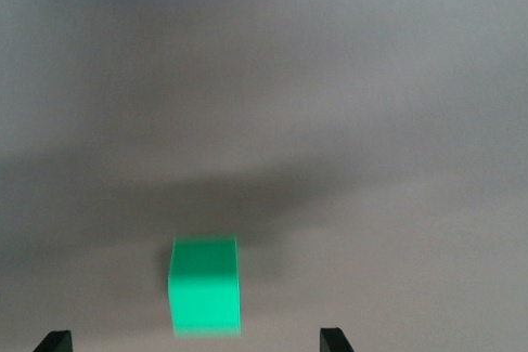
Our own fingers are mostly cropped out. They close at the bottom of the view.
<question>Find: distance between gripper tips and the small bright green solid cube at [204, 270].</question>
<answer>About 5.5cm.</answer>
